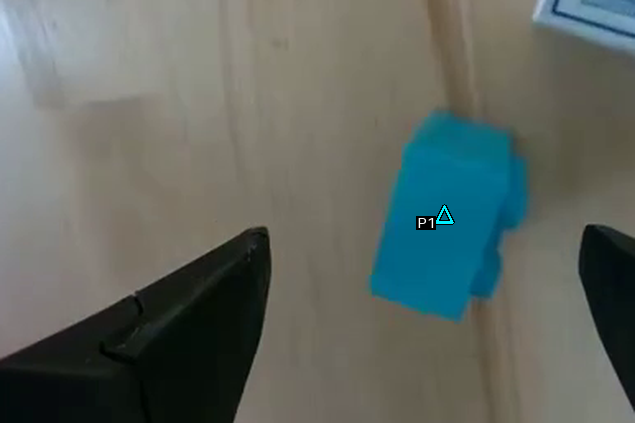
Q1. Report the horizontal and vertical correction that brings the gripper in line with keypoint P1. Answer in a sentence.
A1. Go 0cm to the right and 1cm up.

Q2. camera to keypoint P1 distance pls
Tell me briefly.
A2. Close to 10cm.

